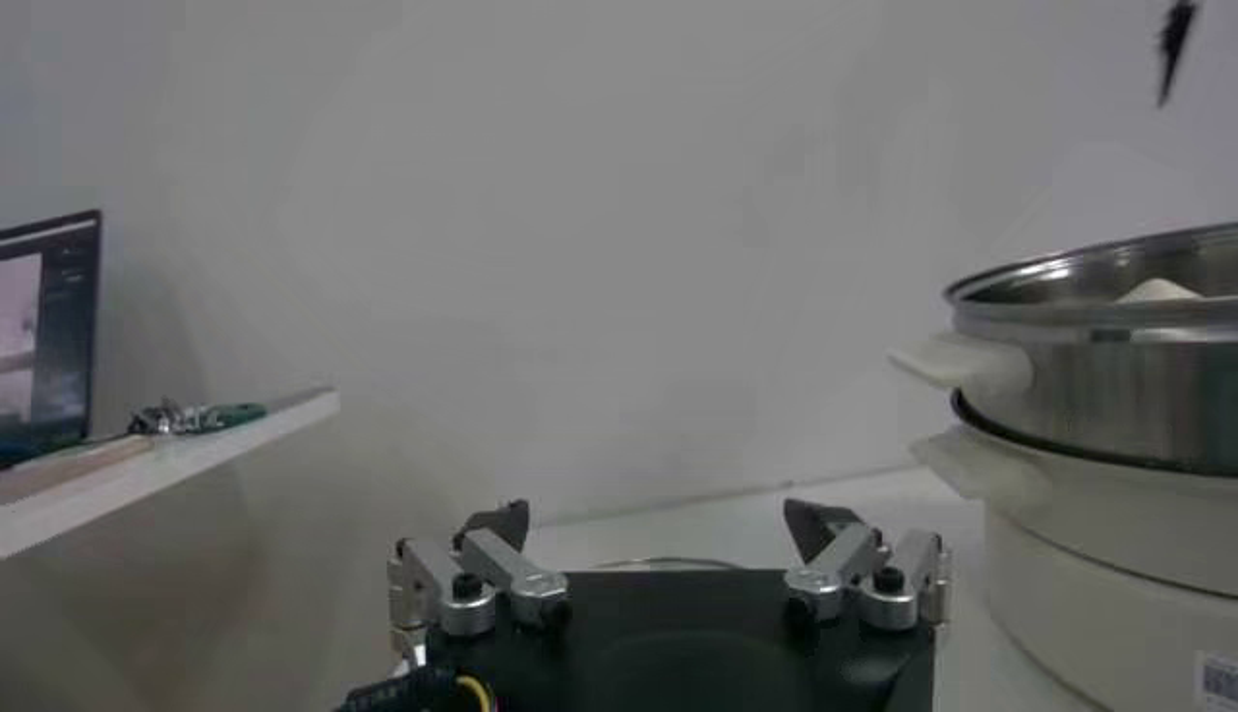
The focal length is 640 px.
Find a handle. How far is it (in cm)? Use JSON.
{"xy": [981, 366], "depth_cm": 32.0}
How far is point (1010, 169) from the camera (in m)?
0.630
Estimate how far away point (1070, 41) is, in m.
0.604
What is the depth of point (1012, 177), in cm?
63.1
